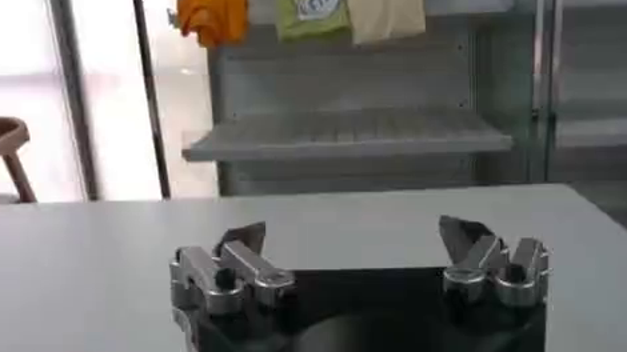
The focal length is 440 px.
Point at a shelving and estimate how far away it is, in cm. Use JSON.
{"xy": [371, 131], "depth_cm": 126.8}
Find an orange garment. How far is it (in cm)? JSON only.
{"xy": [214, 6], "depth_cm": 109.7}
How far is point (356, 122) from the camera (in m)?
1.381
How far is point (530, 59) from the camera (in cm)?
104.1
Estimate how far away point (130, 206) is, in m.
0.639
